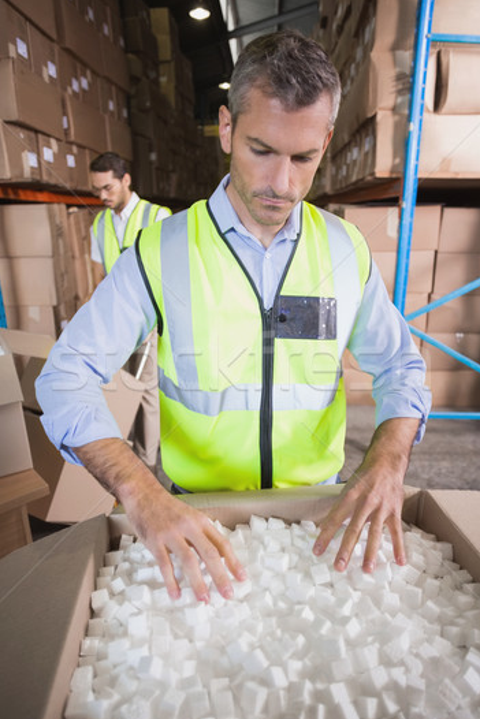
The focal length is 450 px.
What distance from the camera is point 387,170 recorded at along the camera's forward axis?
7.84 ft

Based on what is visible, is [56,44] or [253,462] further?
[56,44]

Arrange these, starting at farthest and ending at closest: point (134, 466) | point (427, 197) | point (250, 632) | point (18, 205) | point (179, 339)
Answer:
point (427, 197), point (18, 205), point (179, 339), point (134, 466), point (250, 632)

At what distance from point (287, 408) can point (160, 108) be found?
18.7ft

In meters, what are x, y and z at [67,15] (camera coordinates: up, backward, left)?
(2.33, -3.08, 1.17)

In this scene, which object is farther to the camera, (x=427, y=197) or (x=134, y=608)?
(x=427, y=197)

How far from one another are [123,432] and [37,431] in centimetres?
40

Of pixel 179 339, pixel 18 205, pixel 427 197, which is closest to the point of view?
pixel 179 339

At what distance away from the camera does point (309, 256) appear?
1047 millimetres

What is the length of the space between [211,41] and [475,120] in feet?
28.4

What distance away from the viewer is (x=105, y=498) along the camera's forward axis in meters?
2.11

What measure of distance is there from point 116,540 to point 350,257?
79cm

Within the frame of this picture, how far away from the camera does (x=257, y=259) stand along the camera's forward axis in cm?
104

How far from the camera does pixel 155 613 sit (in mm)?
669

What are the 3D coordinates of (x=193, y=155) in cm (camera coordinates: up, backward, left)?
(381, -845, 87)

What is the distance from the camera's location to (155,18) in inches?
230

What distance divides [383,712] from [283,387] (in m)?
0.61

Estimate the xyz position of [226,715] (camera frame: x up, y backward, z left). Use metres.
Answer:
(-0.42, -0.52, 0.02)

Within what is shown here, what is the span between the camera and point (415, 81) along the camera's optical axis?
2187 millimetres

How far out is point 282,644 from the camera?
611mm

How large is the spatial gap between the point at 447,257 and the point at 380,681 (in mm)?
3043

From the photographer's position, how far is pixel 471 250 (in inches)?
121

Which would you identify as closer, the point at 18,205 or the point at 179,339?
the point at 179,339
